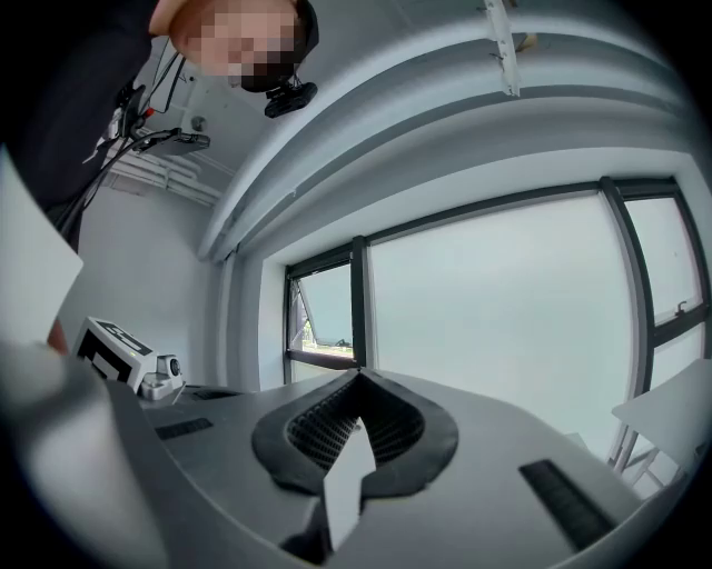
If I'm looking through this camera, how far away is the spot at x=493, y=245?
(A) 133.3 cm
(B) 244.1 cm
(C) 72.8 cm
(D) 39.8 cm
-> (C) 72.8 cm
Which of the spot at x=285, y=238 and the spot at x=395, y=198 is at the front, depth-wise?
(A) the spot at x=285, y=238
(B) the spot at x=395, y=198
-> (B) the spot at x=395, y=198
the depth at the spot at x=263, y=139?
(A) 88.5 cm
(B) 57.3 cm
-> (B) 57.3 cm
Check which of the spot at x=483, y=329 and the spot at x=374, y=240 is farther from the camera.
(A) the spot at x=374, y=240
(B) the spot at x=483, y=329
-> (A) the spot at x=374, y=240
What's the depth to the spot at x=267, y=303?
(A) 142.2 cm
(B) 69.5 cm
-> (A) 142.2 cm
What's the length of the vector from the spot at x=493, y=245 to the spot at x=263, y=139?
(A) 124.6 cm
(B) 349.9 cm
(C) 208.8 cm
-> (A) 124.6 cm
